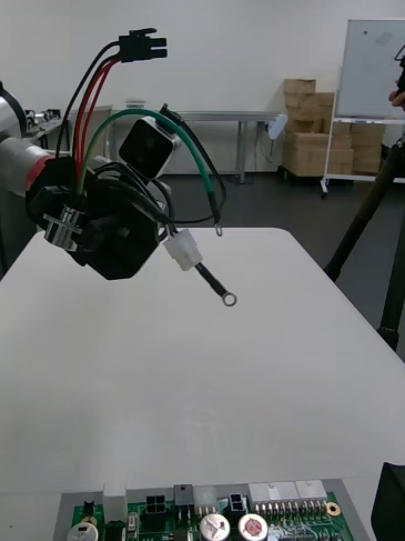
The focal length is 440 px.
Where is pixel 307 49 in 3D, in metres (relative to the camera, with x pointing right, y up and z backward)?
(1.210, 2.544, -4.985)

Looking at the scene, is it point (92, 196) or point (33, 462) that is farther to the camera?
point (33, 462)

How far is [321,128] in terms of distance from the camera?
16.808ft

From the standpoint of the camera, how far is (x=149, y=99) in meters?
5.023

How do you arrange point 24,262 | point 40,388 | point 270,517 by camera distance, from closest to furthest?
point 270,517, point 40,388, point 24,262

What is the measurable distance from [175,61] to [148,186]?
5.054 meters

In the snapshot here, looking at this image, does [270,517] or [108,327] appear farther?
[108,327]

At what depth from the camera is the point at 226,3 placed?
4.722 meters

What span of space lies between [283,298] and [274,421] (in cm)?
36.5

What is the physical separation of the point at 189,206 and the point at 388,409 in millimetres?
3785

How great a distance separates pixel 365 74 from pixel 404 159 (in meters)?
3.602

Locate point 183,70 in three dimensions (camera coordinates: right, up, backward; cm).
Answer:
(-21.7, 229.0, -493.4)

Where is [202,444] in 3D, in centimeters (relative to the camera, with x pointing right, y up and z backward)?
(0.0, -20.8, -52.4)

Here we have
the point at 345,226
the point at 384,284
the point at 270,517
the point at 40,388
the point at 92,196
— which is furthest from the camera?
the point at 345,226

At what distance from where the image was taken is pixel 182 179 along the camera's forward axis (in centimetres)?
538.0

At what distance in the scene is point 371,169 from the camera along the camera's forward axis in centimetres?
512.4

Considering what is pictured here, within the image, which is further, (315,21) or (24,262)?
(315,21)

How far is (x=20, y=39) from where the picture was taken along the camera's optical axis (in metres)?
4.637

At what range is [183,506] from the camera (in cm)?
27.4

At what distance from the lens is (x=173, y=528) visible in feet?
0.885

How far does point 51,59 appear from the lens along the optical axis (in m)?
4.747

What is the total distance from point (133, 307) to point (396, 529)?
77.2cm

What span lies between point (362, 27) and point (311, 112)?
114.9 cm
